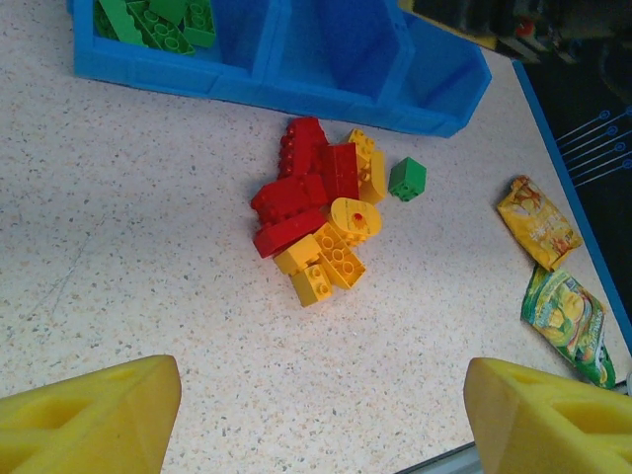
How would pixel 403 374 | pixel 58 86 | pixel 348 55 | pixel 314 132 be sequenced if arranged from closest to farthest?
pixel 58 86 < pixel 403 374 < pixel 314 132 < pixel 348 55

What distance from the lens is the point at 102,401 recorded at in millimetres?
67

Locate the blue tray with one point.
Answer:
[326,94]

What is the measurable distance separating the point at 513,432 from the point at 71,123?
1.198 feet

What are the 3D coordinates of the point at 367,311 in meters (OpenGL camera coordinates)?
(0.054, -0.078, -0.399)

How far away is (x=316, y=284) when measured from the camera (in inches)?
13.63

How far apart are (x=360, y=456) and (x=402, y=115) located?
37.4cm

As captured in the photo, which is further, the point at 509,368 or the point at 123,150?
the point at 123,150

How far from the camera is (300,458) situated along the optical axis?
1.022ft

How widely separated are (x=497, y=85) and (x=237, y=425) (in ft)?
2.516

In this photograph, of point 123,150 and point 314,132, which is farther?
point 314,132

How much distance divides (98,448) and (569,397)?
8.2 centimetres

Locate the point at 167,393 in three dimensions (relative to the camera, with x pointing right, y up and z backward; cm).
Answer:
(-3.4, -3.6, -8.7)

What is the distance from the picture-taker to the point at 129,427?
0.235 ft

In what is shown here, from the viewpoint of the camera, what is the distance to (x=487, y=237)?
554 mm

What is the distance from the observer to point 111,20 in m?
0.327

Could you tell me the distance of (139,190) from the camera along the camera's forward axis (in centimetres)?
32.4

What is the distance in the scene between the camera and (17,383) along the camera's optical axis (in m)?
0.241
